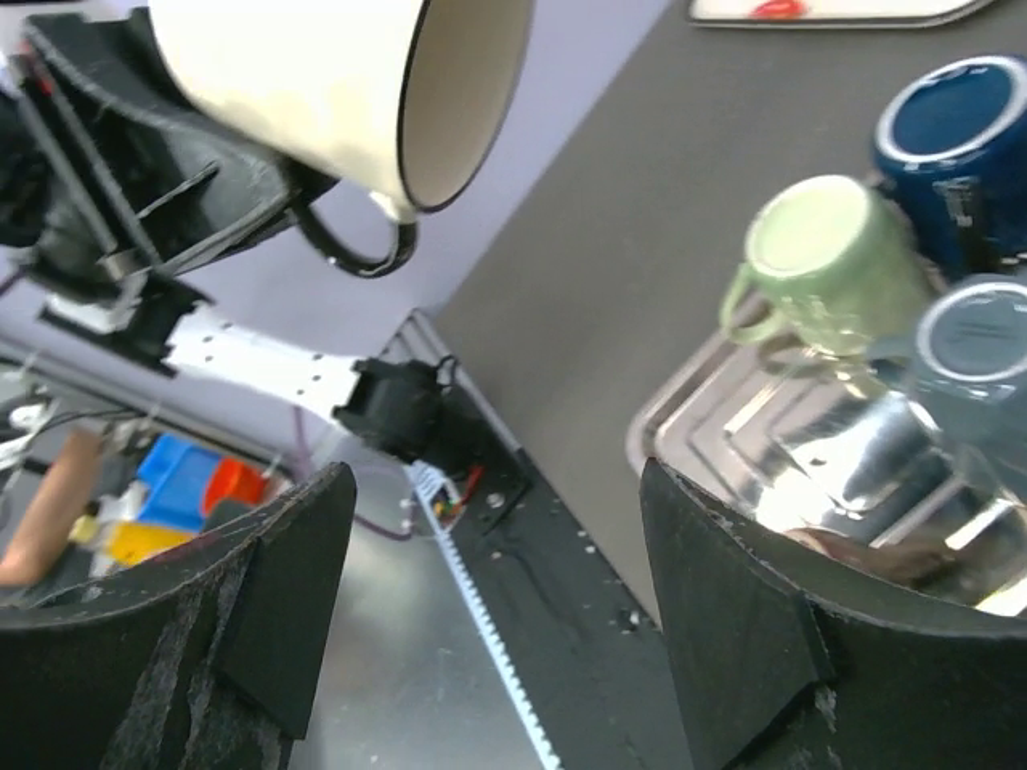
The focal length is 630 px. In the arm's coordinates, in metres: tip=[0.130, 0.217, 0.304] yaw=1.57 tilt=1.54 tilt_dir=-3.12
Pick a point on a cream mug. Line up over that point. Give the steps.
Cream mug: at (387, 95)
Going straight down, the gripper lands at: (896, 686)
Gap right in the picture ≈ 0.015 m (measured in the arm's xy plane; from this camera angle, the point appears left of the landing spot)
Gap up in the picture ≈ 0.080 m
Picture right, in the arm's axes = (cos(yaw), sin(yaw)) = (cos(1.57), sin(1.57)) = (0.001, 1.000)
Picture up, in the arm's axes = (-sin(yaw), cos(yaw)) = (-1.000, 0.001)
Move = gap right × picture right + gap up × picture up = 0.015 × (0.001, 1.000) + 0.080 × (-1.000, 0.001) = (-0.080, 0.015) m
New position = tip + move = (0.130, 0.217) + (-0.080, 0.015) = (0.050, 0.232) m
Length of the move = √((-0.080)² + 0.015²) = 0.081 m
Lined up before the move (within 0.02 m)? 0.081 ≥ 0.02, so no
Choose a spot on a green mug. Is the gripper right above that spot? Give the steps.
Green mug: at (832, 263)
Going straight down, the gripper lands at: (896, 686)
Gap right in the picture ≈ 0.065 m (measured in the arm's xy plane; from this camera angle, the point appears left of the landing spot)
Gap up in the picture ≈ 0.196 m
Picture right, in the arm's axes = (cos(yaw), sin(yaw)) = (cos(1.57), sin(1.57)) = (0.001, 1.000)
Picture up, in the arm's axes = (-sin(yaw), cos(yaw)) = (-1.000, 0.001)
Move = gap right × picture right + gap up × picture up = 0.065 × (0.001, 1.000) + 0.196 × (-1.000, 0.001) = (-0.196, 0.065) m
New position = tip + move = (0.130, 0.217) + (-0.196, 0.065) = (-0.066, 0.282) m
Length of the move = √((-0.196)² + 0.065²) = 0.206 m
Lined up (within 0.02 m)? 0.206 ≥ 0.02, so no
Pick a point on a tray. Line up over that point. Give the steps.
Tray: at (787, 432)
Going straight down, the gripper lands at: (896, 686)
Gap right in the picture ≈ -0.011 m
Gap up in the picture ≈ 0.162 m
Picture right, in the arm's axes = (cos(yaw), sin(yaw)) = (cos(1.57), sin(1.57)) = (0.001, 1.000)
Picture up, in the arm's axes = (-sin(yaw), cos(yaw)) = (-1.000, 0.001)
Move = gap right × picture right + gap up × picture up = -0.011 × (0.001, 1.000) + 0.162 × (-1.000, 0.001) = (-0.162, -0.011) m
New position = tip + move = (0.130, 0.217) + (-0.162, -0.011) = (-0.032, 0.206) m
Length of the move = √((-0.162)² + (-0.011)²) = 0.162 m
Lined up before the move (within 0.02 m)? 0.162 ≥ 0.02, so no
